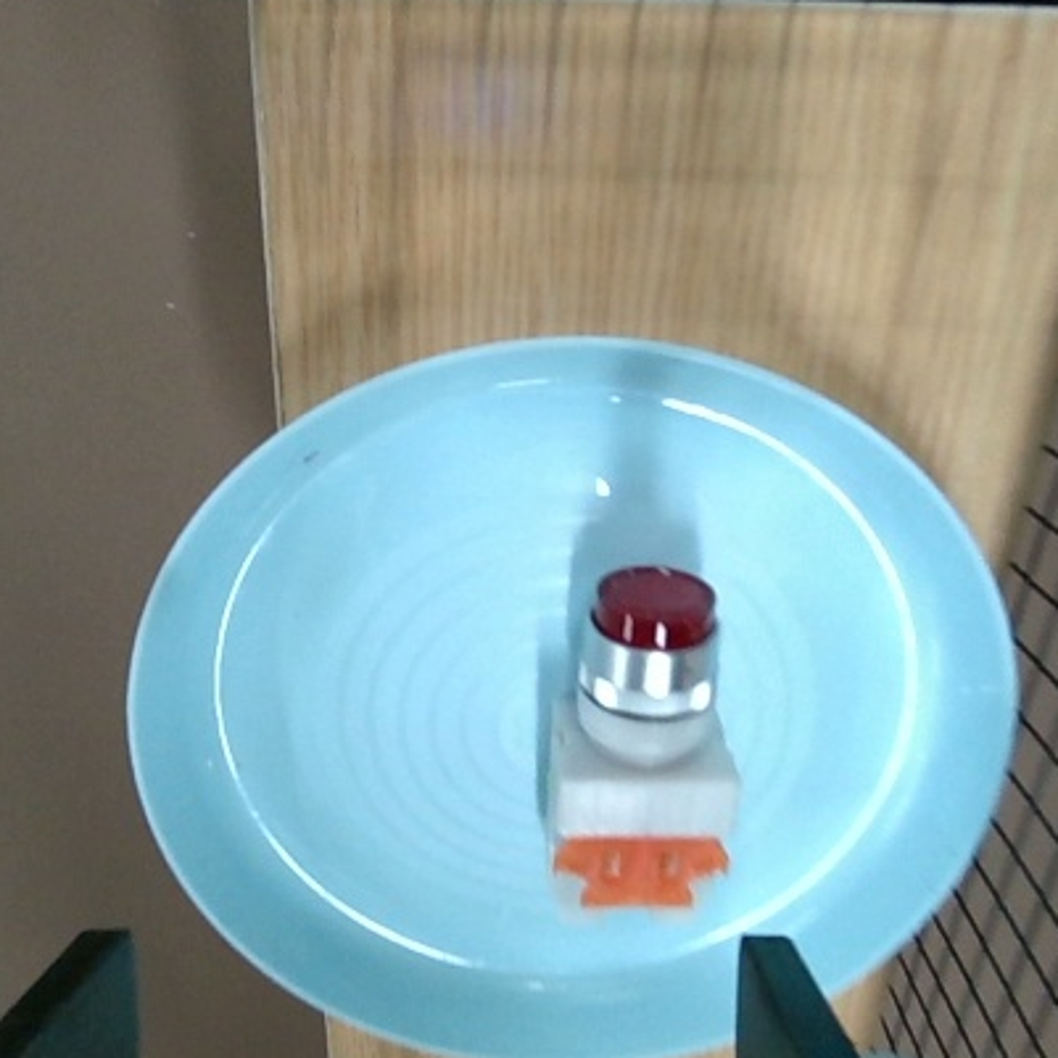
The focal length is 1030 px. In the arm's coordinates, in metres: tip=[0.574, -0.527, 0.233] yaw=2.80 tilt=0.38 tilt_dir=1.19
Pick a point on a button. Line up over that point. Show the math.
Button: pixel (647, 726)
Going straight down, the gripper lands at: (459, 715)
Offset right in the picture ≈ 0.039 m
Offset up in the picture ≈ 0.016 m
Picture right, in the arm's axes = (cos(yaw), sin(yaw)) = (cos(2.80), sin(2.80)) = (-0.942, 0.335)
Picture up, in the arm's axes = (-sin(yaw), cos(yaw)) = (-0.335, -0.942)
Move = offset right × picture right + offset up × picture up = 0.039 × (-0.942, 0.335) + 0.016 × (-0.335, -0.942) = (-0.042, -0.002) m
New position = tip + move = (0.574, -0.527) + (-0.042, -0.002) = (0.532, -0.529) m
Distance to move = √((-0.042)² + (-0.002)²) = 0.042 m
Lined up before moving (within 0.02 m)? 0.042 ≥ 0.02, so no
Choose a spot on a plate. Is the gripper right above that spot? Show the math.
Plate: pixel (365, 726)
Going straight down, the gripper lands at: (459, 715)
Offset right in the picture ≈ -0.022 m
Offset up in the picture ≈ -0.003 m
Picture right, in the arm's axes = (cos(yaw), sin(yaw)) = (cos(2.80), sin(2.80)) = (-0.942, 0.335)
Picture up, in the arm's axes = (-sin(yaw), cos(yaw)) = (-0.335, -0.942)
Move = offset right × picture right + offset up × picture up = -0.022 × (-0.942, 0.335) + (-0.003) × (-0.335, -0.942) = (0.022, -0.005) m
New position = tip + move = (0.574, -0.527) + (0.022, -0.005) = (0.596, -0.532) m
Distance to move = √(0.022² + (-0.005)²) = 0.023 m
Lined up (within 0.02 m)? 0.023 ≥ 0.02, so no
